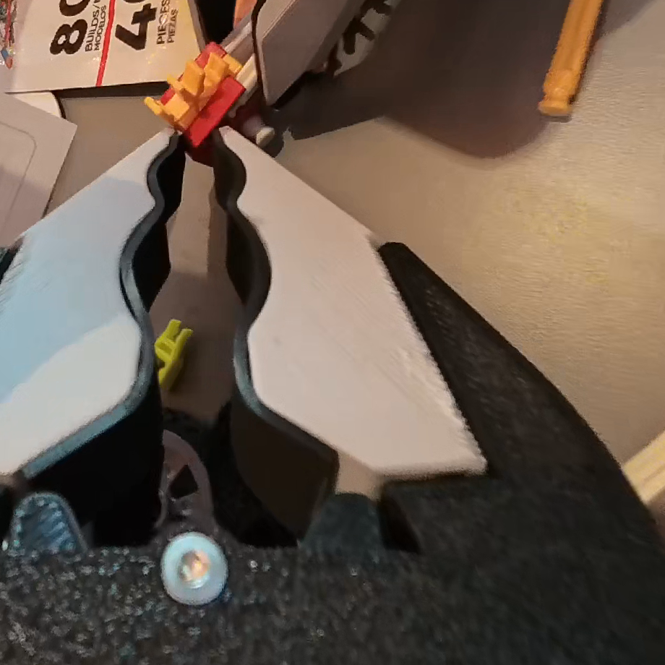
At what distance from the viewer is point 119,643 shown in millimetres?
51

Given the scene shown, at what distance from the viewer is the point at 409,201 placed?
144mm

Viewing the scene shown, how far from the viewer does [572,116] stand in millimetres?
133

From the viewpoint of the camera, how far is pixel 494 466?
7.4 cm

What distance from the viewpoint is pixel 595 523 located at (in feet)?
0.234

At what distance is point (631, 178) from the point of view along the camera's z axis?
0.129 m

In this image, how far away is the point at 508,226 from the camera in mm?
137

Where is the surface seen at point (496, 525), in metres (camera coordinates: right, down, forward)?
(0.015, 0.018, 0.069)

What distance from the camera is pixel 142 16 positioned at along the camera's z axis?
6.58 inches

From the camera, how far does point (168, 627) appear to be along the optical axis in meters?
0.053
